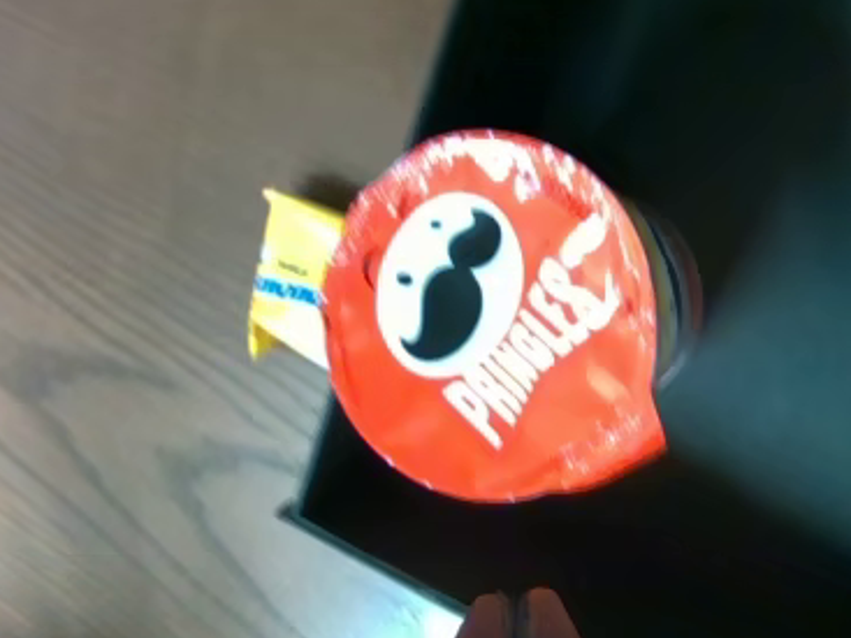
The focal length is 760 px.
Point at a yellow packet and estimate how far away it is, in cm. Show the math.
Pixel: (304, 226)
Edges: (287, 344), (303, 201)
Size in pixels = √((303 - 287)² + (344 - 201)²) = 144 px
Real size ≈ 4.8 cm
Distance from the camera = focal length × real size / size in pixels = 760 × 4.8 / 144 = 25.3 cm
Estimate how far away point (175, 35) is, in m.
0.28
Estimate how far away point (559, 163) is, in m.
0.14
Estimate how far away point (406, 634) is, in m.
0.28
